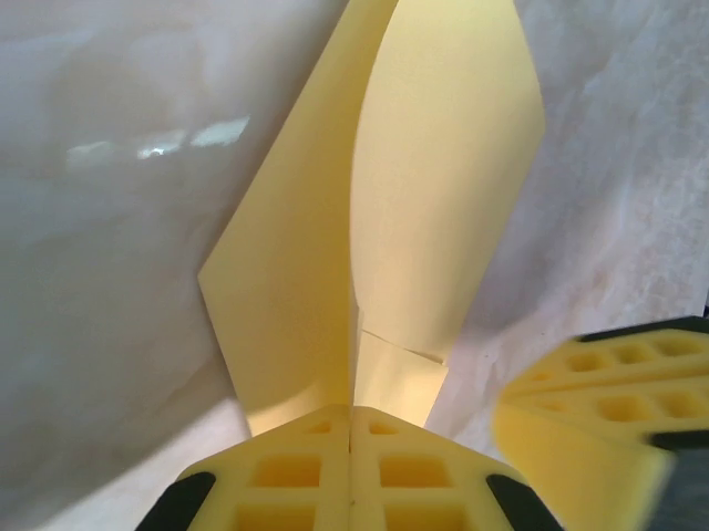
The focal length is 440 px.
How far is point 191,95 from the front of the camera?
81mm

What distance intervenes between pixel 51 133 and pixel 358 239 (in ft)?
0.226

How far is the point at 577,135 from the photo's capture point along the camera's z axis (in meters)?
0.182

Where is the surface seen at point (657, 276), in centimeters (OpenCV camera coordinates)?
(22.1, 0.5, 30.8)

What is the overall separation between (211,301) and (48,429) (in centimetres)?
3.7

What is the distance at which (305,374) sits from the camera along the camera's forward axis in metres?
0.106

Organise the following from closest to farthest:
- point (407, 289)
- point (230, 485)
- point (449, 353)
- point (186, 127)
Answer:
point (230, 485) → point (186, 127) → point (407, 289) → point (449, 353)

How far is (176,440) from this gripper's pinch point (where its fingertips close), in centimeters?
3.8

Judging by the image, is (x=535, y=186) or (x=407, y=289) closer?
(x=407, y=289)

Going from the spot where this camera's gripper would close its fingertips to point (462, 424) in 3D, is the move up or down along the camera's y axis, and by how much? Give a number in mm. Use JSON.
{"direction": "down", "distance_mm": 28}

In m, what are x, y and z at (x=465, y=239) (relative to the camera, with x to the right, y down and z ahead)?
(0.040, -0.010, 0.147)

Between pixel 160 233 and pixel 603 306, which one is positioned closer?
pixel 160 233

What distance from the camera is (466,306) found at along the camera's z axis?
0.157 meters

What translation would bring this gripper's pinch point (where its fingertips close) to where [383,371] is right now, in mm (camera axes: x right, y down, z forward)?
(10, -3, 40)

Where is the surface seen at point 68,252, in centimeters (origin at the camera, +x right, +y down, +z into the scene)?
(-4.8, -0.3, 7.4)

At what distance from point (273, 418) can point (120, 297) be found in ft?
0.157

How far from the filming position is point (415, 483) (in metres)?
0.072

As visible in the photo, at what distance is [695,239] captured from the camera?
0.354 meters

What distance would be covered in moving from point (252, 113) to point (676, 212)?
1.076 feet

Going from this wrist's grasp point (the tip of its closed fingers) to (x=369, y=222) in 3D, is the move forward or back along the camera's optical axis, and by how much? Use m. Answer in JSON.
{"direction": "forward", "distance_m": 0.022}

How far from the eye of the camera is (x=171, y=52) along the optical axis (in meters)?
0.077

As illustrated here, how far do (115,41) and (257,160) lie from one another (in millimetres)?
32

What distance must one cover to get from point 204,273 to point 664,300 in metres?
0.369

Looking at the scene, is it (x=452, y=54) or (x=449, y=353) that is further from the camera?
(x=449, y=353)

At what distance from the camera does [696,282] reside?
0.393 metres

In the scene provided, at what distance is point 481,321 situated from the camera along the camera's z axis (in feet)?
0.541

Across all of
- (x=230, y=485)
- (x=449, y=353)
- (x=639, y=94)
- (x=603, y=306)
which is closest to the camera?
(x=230, y=485)
